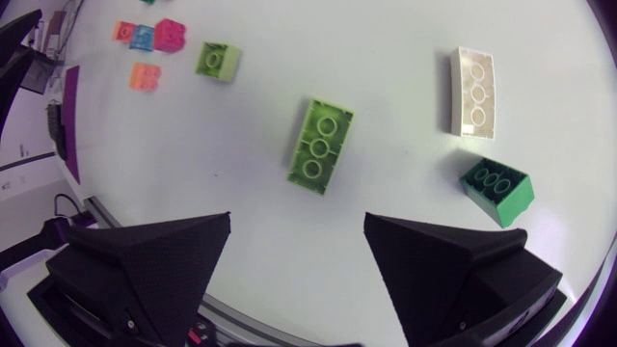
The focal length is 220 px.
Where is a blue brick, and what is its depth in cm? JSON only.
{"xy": [142, 32], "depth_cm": 18.0}
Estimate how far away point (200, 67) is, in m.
0.168
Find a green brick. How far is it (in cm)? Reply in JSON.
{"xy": [326, 123], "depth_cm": 15.1}
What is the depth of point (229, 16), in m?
0.171
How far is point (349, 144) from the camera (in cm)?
16.5
